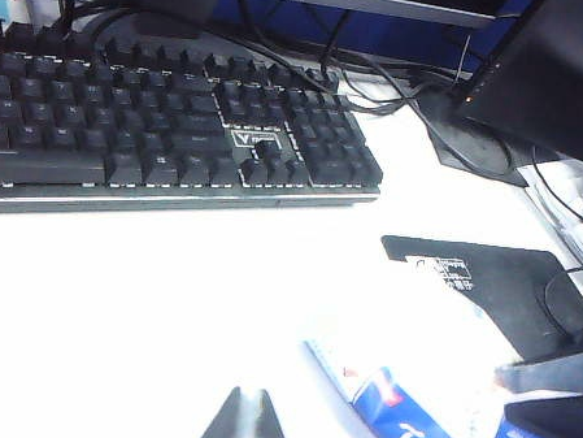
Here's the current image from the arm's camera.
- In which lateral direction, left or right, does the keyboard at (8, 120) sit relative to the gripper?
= left
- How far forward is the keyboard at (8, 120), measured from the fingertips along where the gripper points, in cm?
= 25.4
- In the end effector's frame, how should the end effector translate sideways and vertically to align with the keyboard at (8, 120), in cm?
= left 17.1 and down 7.1
